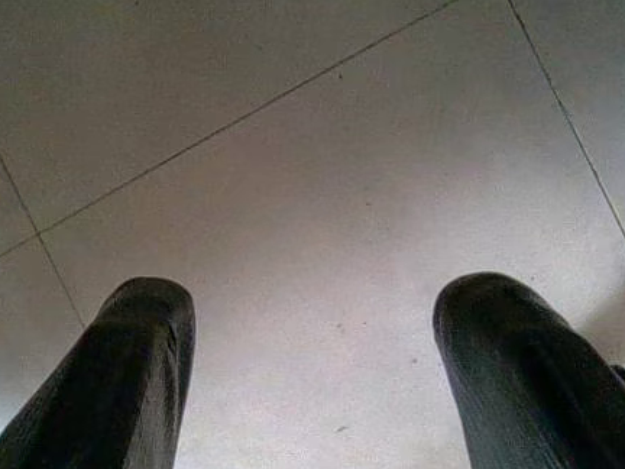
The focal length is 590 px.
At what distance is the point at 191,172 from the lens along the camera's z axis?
63.1 centimetres

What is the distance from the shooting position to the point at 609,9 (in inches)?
23.42

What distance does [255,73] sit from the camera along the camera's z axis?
2.046 ft

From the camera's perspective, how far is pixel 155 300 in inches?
3.44

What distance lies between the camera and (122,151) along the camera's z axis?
63.8 centimetres

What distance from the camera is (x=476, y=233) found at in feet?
1.992

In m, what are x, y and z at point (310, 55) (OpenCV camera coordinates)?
(-0.003, -0.182, 0.618)

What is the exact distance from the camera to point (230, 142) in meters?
0.626

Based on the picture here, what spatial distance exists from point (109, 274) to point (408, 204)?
0.332 meters

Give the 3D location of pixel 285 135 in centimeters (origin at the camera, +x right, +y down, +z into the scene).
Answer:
(-2.9, -10.2, 62.2)

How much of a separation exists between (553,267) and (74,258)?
50.7 centimetres

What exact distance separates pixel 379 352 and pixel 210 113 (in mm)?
308

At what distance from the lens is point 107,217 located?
2.102 ft

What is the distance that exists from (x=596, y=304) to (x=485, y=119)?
0.214 metres

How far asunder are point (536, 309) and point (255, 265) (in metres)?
0.549

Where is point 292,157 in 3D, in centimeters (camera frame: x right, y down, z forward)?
(-2.1, -8.0, 62.1)

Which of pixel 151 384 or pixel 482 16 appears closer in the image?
pixel 151 384

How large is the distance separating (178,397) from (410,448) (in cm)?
57.7

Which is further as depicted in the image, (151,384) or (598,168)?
(598,168)

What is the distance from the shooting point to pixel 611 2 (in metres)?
0.595
